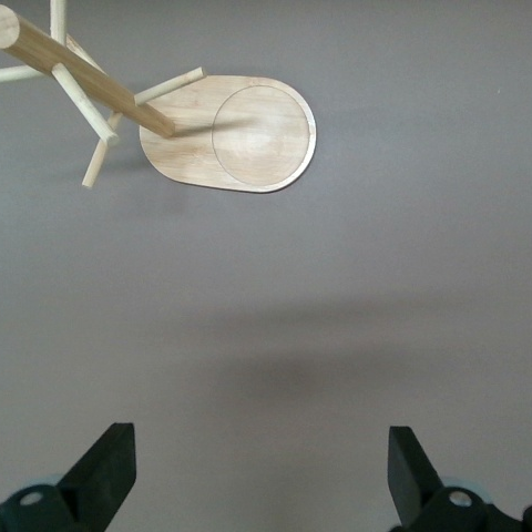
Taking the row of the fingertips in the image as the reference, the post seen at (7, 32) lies above it.
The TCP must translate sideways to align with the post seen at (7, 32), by 15.3 centimeters left.
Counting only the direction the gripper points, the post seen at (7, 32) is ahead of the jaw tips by 9.8 centimeters.
